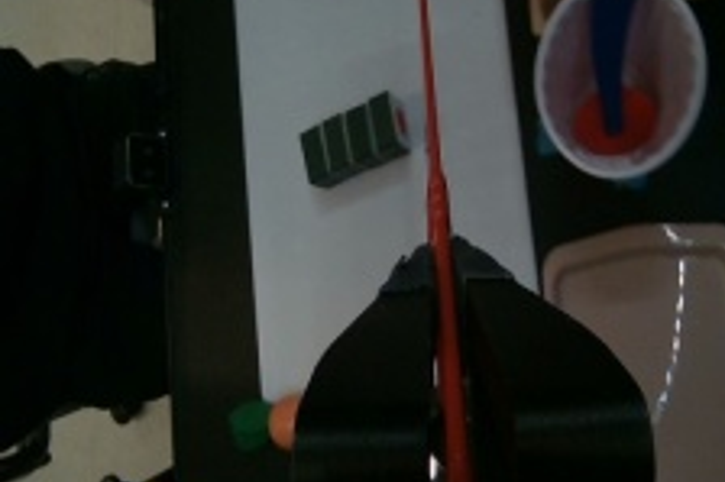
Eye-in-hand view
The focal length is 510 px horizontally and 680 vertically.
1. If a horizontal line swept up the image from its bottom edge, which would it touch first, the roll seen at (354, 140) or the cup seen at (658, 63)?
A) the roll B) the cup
A
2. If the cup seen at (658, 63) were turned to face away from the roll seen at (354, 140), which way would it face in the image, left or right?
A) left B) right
B
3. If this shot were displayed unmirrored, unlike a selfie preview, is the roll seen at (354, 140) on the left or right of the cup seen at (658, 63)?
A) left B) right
A
